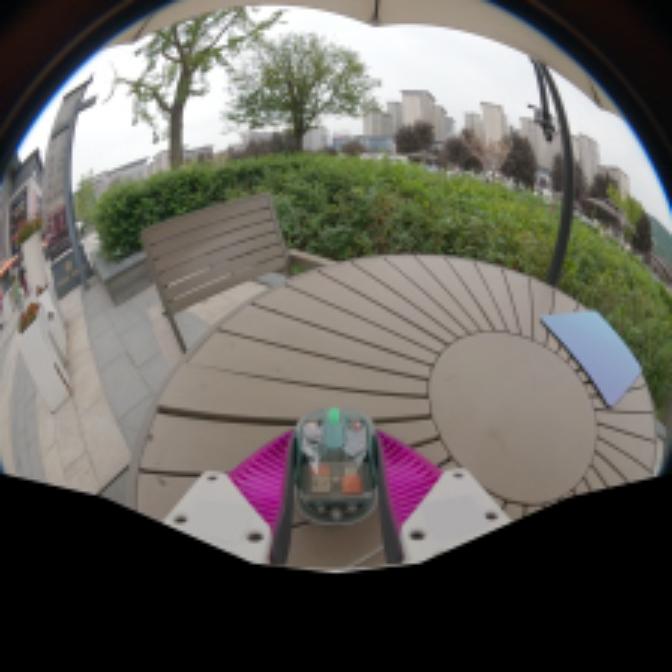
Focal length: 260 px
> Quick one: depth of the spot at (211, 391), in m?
0.245 m.
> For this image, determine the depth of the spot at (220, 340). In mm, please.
312 mm.
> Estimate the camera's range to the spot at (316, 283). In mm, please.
429 mm.
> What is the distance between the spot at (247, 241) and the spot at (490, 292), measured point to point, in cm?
74.0 cm.
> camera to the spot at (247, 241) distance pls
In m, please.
0.809 m.
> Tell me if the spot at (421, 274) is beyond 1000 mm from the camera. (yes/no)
No.
